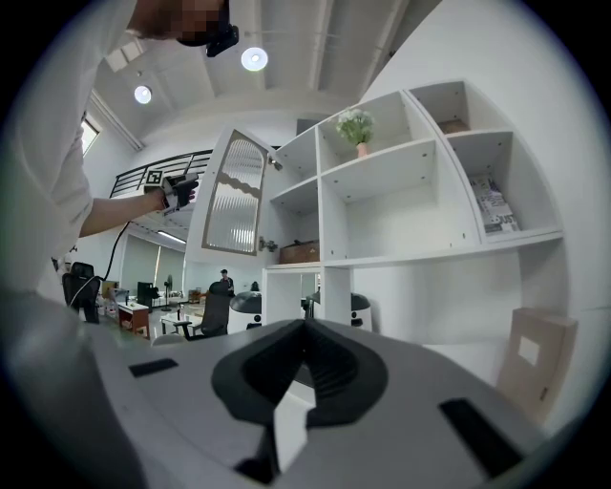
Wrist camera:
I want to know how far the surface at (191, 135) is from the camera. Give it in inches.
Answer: 93.6
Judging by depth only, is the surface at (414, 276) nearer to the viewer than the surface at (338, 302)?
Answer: No
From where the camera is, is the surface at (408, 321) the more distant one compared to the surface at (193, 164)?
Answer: No
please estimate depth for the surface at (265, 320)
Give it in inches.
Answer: 20.8
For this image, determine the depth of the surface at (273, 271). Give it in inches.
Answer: 21.7
